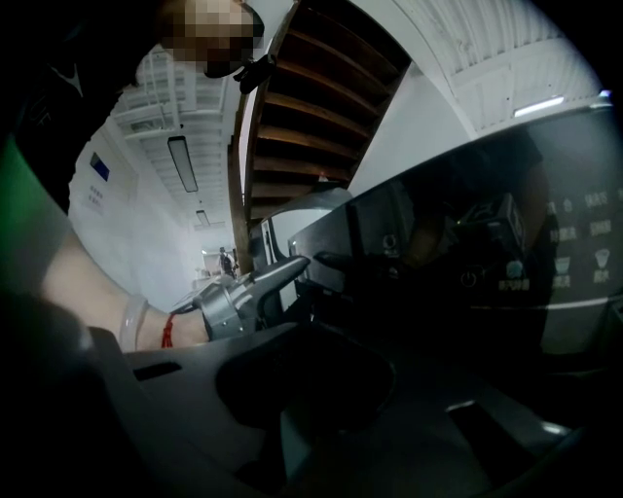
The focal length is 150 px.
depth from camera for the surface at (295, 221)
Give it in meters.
Approximately 0.579m.
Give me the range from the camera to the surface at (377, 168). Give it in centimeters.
Approximately 143.8cm.
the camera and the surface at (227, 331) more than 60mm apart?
Yes.
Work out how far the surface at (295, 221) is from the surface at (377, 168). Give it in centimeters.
Approximately 139.9cm.
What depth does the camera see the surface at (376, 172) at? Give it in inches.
Approximately 57.5in.
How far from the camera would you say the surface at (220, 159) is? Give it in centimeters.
Approximately 191.1cm.
